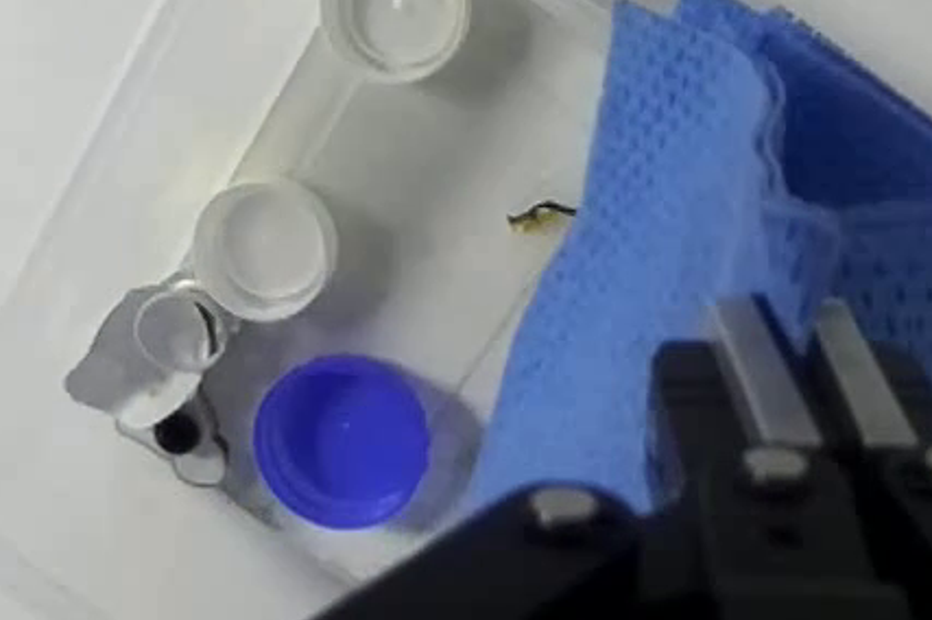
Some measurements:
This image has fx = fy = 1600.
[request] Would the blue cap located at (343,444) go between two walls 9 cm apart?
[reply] yes
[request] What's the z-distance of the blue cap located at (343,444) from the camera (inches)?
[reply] roughly 14.1 in
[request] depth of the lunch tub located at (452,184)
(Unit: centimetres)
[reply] roughly 34.2 cm
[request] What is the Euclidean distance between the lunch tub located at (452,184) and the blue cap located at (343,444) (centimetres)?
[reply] roughly 6.5 cm
